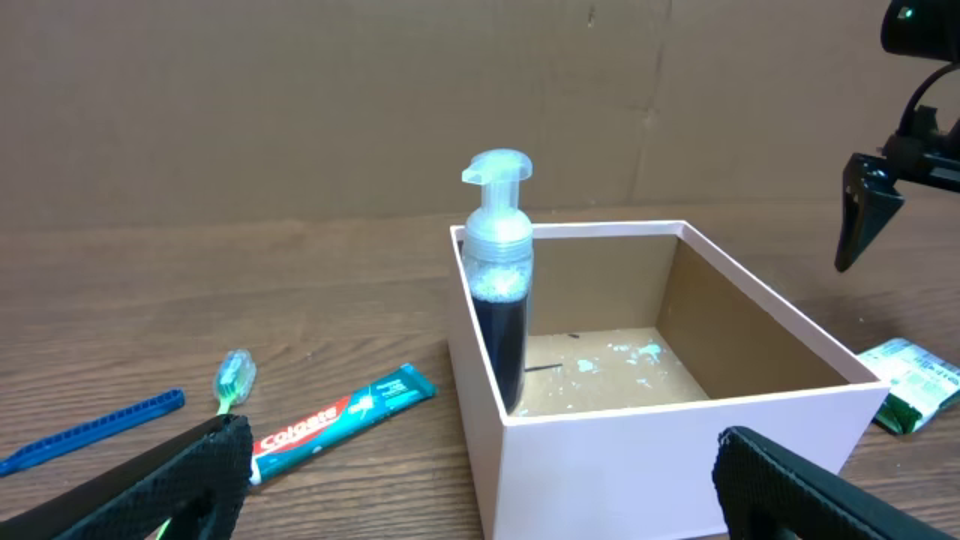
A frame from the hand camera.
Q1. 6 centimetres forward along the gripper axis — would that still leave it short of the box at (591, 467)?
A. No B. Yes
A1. B

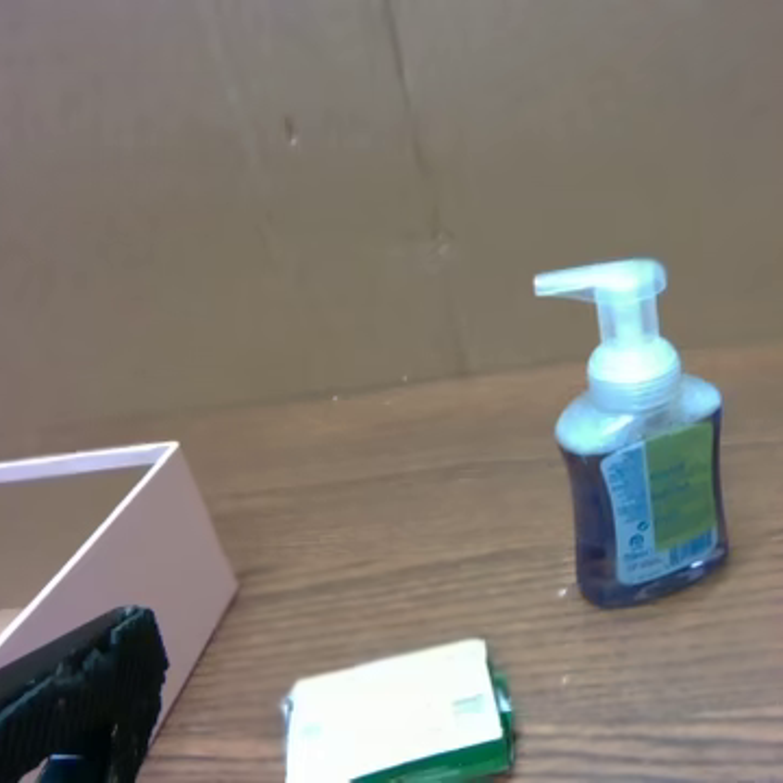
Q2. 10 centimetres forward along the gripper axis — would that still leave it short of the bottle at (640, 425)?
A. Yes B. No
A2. A

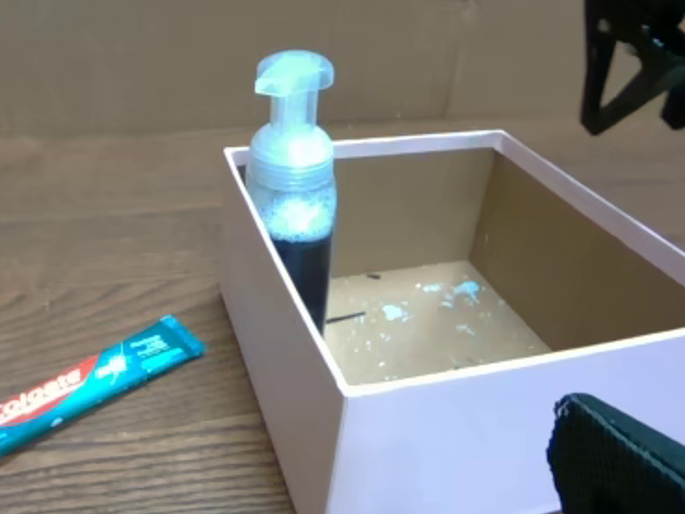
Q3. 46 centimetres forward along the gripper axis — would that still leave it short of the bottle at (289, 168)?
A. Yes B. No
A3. B

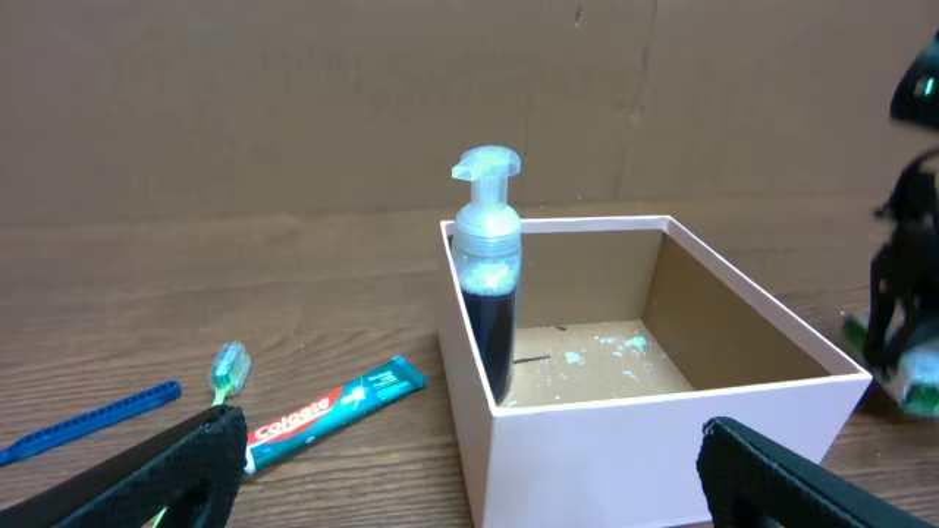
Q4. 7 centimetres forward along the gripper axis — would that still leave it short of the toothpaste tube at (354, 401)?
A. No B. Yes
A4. B

